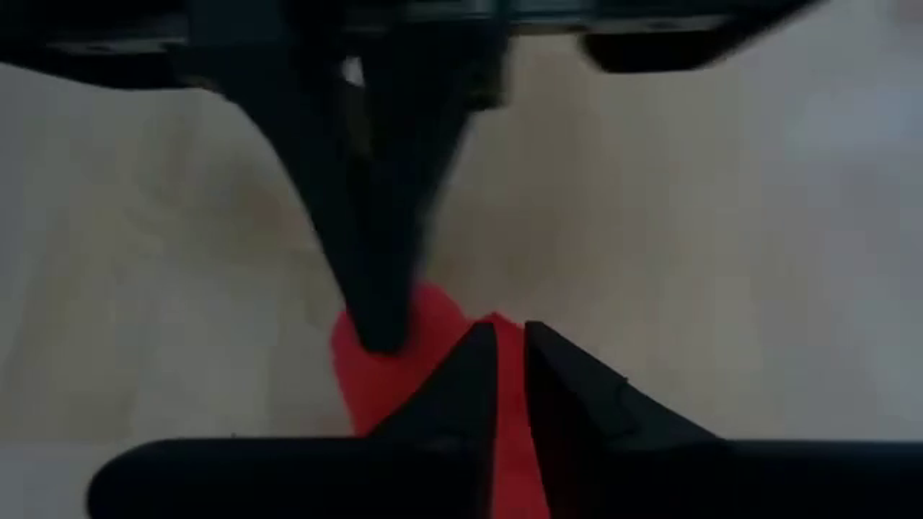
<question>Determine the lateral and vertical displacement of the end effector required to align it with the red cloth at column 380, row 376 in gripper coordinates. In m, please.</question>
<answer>left: 0.036, down: 0.024</answer>
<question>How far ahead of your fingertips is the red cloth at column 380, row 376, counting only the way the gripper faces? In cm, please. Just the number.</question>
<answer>2.0</answer>
